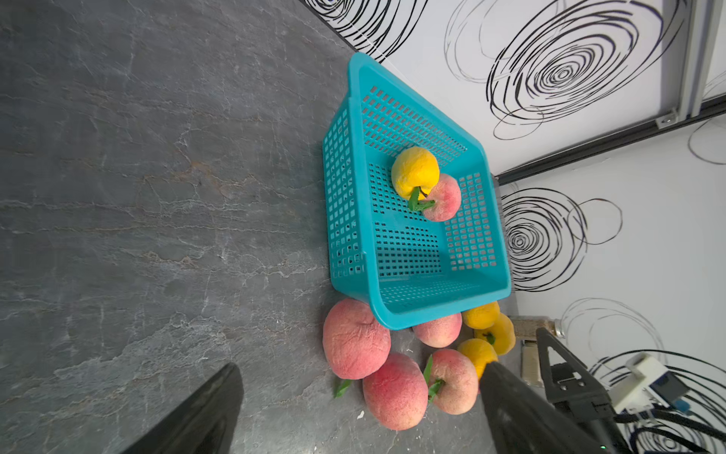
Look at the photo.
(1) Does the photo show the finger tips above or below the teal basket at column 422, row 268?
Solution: The finger tips appear below the teal basket at column 422, row 268 in the photo.
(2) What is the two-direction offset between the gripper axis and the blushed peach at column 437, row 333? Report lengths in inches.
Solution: Go 4.2 inches to the right and 7.5 inches down.
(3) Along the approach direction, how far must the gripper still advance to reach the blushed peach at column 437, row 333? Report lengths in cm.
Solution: 19.0 centimetres ahead.
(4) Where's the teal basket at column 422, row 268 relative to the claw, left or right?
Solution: Confirmed: right.
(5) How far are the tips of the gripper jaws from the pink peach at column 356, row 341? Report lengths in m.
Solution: The pink peach at column 356, row 341 is 0.160 metres away.
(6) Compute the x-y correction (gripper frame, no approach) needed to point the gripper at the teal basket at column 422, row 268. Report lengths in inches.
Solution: The alignment correction needed for the teal basket at column 422, row 268 in the gripper's frame is 4.2 inches to the right and 6.7 inches down.
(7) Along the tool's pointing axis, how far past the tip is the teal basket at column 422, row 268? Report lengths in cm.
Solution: Estimated 30.5 centimetres.
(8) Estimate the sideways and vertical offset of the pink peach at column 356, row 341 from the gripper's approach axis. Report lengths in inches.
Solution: The alignment correction needed for the pink peach at column 356, row 341 in the end effector's frame is 0.1 inches to the left and 4.5 inches down.
